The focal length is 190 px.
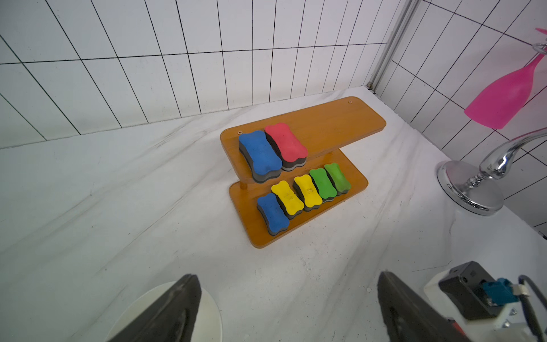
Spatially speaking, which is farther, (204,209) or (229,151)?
(204,209)

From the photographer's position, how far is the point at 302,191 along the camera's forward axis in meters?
0.374

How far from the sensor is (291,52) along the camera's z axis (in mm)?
546

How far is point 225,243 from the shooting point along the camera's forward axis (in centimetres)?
32.9

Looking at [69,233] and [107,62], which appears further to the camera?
[107,62]

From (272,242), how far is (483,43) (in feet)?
2.342

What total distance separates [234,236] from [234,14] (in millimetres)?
434

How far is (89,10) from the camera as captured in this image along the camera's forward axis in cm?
30.7

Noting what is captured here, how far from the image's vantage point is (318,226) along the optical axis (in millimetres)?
372

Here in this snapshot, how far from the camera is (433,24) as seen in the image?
0.582m

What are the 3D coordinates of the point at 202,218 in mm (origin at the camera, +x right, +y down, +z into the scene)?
(-147, 79, 348)

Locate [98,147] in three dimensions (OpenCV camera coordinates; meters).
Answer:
(-0.393, -0.048, 0.407)

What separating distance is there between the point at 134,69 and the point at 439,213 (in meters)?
0.715

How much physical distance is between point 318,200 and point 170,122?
40.3 cm

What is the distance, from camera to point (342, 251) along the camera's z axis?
0.351 meters

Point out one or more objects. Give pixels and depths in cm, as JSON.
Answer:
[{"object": "white bowl", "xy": [211, 316], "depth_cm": 23.1}]

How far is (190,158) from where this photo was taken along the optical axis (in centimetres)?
42.3

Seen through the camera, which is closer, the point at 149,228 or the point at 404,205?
the point at 149,228
